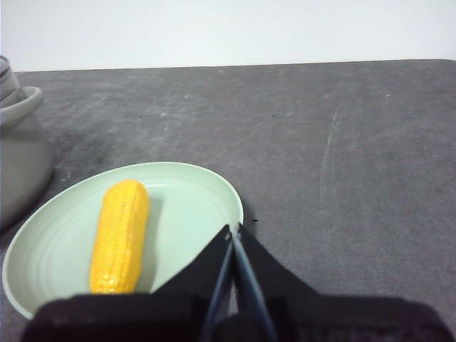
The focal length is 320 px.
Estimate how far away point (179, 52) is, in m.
0.771
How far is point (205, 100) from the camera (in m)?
0.588
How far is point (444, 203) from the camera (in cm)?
31.2
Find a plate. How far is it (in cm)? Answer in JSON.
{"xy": [194, 202], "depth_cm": 33.2}
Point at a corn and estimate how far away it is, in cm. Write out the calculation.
Location: (117, 249)
Opposite edges: (97, 234), (143, 240)
Size in pixels = sqrt((143 - 97)^2 + (240 - 234)^2) = 46 px
Physical size ≈ 3.7 cm
Distance = focal length * physical size / size in pixels = 320 * 3.7 / 46 = 25.7 cm
